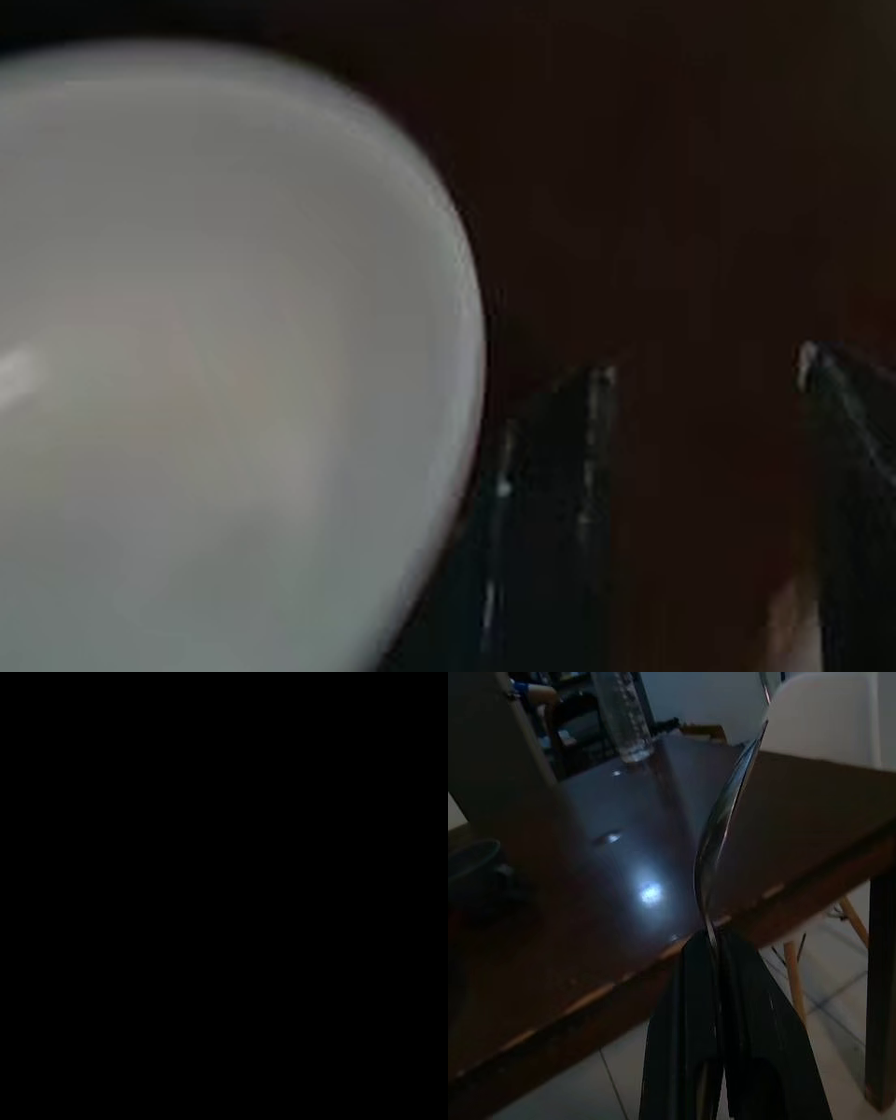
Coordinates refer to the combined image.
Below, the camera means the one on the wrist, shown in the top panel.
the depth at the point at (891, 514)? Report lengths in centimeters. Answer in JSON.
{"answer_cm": 8.1}
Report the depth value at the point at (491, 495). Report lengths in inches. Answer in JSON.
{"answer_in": 3.4}
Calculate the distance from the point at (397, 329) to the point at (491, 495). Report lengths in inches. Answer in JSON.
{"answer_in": 5.2}
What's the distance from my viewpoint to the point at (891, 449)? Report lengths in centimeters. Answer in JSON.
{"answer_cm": 8.6}
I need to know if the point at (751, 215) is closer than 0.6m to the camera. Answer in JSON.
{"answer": true}
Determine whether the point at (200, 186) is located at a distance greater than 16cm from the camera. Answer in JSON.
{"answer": true}
